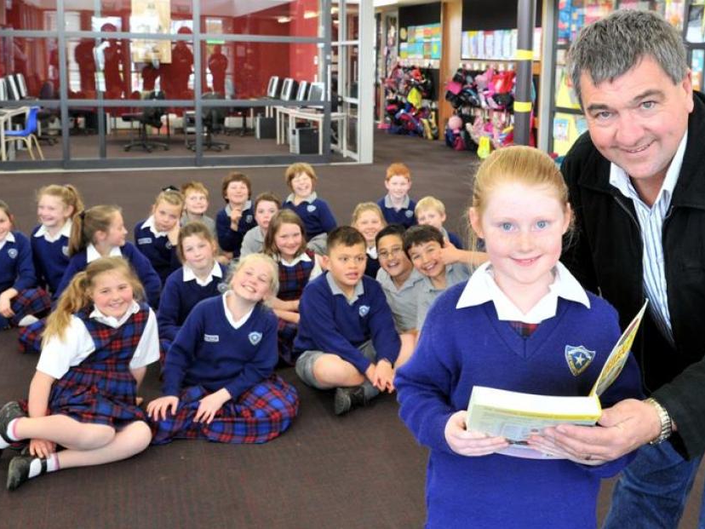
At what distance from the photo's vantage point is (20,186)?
378 inches

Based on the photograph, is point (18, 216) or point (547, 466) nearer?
point (547, 466)

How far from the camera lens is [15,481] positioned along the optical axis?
9.34 feet

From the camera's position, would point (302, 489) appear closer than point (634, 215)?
No

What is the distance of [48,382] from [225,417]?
700mm

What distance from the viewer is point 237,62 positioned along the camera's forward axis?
1156 centimetres

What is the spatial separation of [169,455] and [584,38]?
7.68 ft

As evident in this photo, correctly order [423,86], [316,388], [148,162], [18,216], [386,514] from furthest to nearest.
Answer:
[423,86], [148,162], [18,216], [316,388], [386,514]

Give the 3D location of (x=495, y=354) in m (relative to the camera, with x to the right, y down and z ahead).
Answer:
(0.26, 0.16, 1.48)

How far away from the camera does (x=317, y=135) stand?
12.1m

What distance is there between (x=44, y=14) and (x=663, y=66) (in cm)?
1073

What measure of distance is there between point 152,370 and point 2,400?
2.37ft

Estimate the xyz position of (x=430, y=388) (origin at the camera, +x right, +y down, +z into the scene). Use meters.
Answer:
(0.15, 0.24, 1.56)

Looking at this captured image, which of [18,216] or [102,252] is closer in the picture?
[102,252]

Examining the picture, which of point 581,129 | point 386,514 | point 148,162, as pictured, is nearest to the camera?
point 386,514

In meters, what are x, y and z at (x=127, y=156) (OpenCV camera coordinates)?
(-3.20, -1.54, 11.61)

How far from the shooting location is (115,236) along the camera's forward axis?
4456 mm

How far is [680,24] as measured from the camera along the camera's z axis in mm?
7849

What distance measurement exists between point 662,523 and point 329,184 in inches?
324

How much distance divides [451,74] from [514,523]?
14.7 meters

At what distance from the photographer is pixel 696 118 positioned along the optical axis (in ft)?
4.96

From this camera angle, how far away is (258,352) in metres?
3.50

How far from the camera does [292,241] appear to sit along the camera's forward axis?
4456mm
